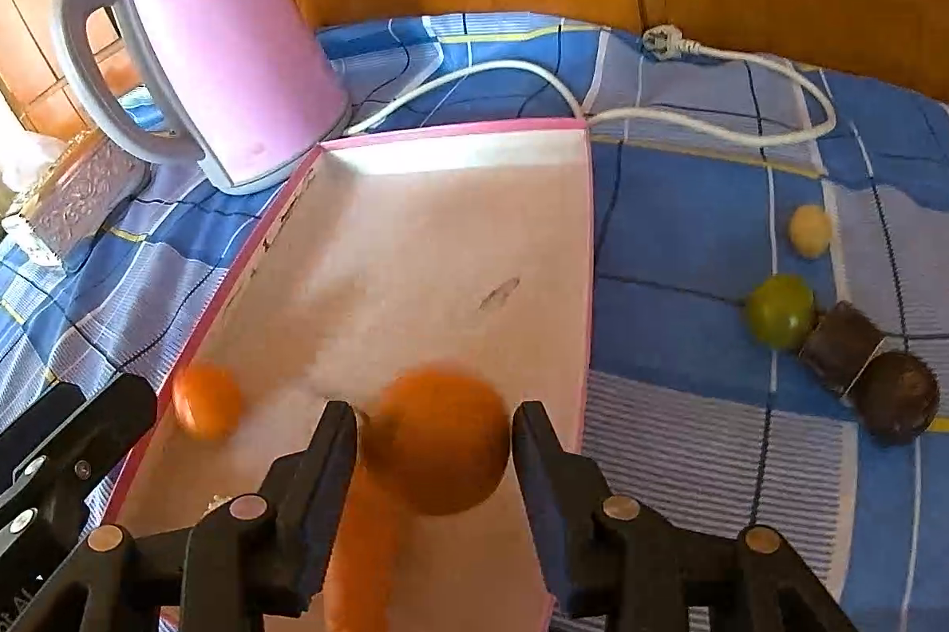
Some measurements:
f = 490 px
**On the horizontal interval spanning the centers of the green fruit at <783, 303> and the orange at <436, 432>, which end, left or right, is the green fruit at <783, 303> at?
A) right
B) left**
A

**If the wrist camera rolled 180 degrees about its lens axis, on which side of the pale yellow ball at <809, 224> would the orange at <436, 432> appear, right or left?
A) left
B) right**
B

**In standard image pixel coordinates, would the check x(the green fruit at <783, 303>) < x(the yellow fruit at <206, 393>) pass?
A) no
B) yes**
A

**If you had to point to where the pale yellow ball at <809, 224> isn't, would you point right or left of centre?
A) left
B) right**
A

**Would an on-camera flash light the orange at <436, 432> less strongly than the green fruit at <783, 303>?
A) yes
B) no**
B

